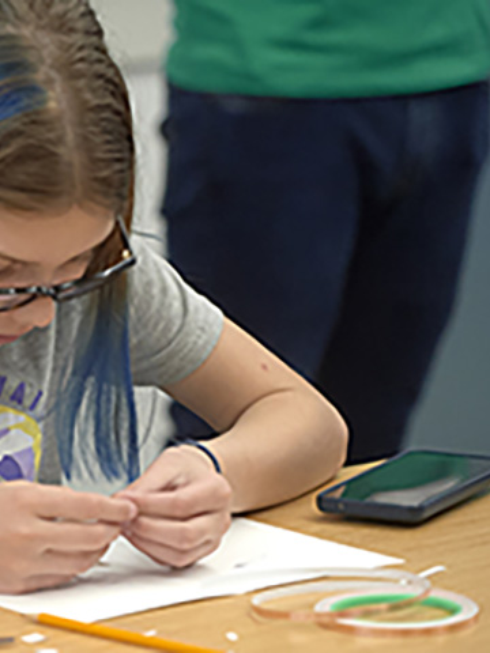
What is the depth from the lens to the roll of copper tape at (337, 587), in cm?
212.3
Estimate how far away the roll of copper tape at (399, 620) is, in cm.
207.1
